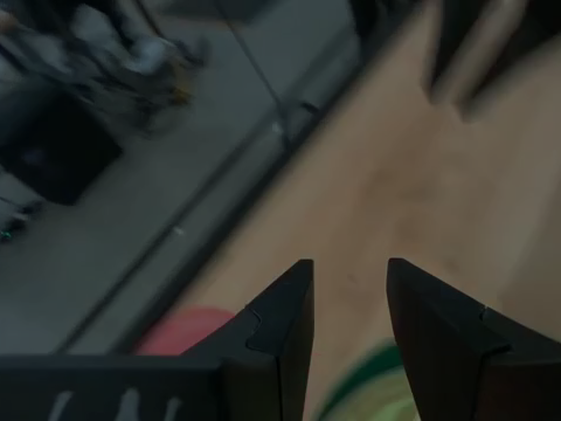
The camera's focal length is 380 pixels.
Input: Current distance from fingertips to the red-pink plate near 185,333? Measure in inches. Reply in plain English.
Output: That's about 13.7in.
